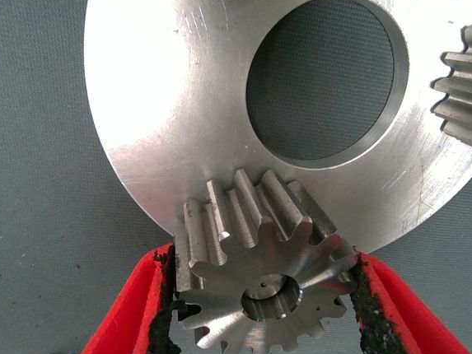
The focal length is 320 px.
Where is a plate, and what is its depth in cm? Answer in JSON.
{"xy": [169, 104], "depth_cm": 8.6}
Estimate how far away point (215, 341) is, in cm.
8.8
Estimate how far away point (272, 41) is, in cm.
9.2
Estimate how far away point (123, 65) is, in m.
0.080
